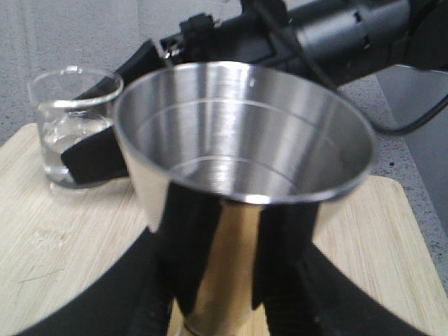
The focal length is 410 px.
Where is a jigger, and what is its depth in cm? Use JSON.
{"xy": [236, 148], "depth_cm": 11.4}
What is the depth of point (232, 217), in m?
0.065
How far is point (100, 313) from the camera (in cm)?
6.7
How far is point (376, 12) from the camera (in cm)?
23.8
